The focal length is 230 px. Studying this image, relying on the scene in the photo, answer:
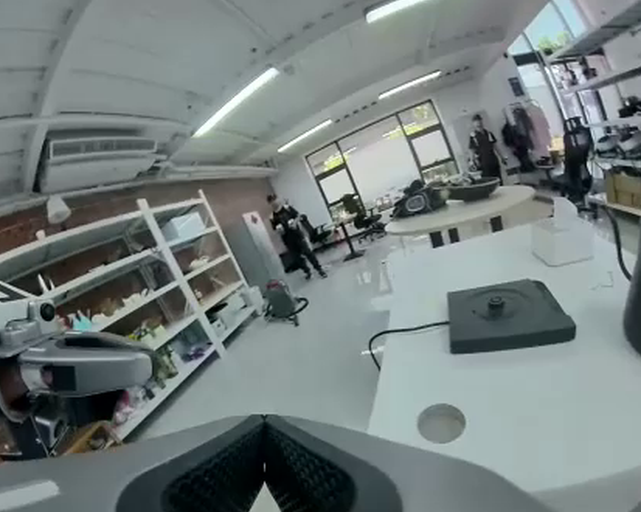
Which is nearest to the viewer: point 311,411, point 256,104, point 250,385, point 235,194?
point 311,411

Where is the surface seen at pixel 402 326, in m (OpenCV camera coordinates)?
(0.171, 0.138, 0.468)

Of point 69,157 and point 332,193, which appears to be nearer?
point 69,157

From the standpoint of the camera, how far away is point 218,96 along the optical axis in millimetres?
2477

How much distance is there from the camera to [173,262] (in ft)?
7.068

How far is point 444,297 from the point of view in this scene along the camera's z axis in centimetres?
51.5

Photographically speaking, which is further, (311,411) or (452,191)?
(452,191)

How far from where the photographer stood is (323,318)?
253.8cm

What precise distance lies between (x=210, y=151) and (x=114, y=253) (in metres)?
2.530

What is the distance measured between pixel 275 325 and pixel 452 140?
560.9 centimetres

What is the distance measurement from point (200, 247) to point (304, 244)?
1695mm

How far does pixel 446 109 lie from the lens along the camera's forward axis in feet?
16.309

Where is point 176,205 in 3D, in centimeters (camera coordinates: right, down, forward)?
(-168.2, -66.4, 247.9)

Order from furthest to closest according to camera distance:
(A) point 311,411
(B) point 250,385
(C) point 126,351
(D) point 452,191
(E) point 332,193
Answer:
(E) point 332,193
(B) point 250,385
(D) point 452,191
(A) point 311,411
(C) point 126,351

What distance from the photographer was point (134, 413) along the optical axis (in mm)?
1293

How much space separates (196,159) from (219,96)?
1.620m

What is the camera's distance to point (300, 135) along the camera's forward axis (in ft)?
15.088

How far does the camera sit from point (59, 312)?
1.313 m

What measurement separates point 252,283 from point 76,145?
3371 mm

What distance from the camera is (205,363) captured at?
230.9 centimetres

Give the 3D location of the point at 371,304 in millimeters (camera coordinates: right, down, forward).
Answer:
(541, 495, 2439)

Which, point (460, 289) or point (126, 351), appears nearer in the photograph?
point (126, 351)

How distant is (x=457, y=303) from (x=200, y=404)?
2.090 metres
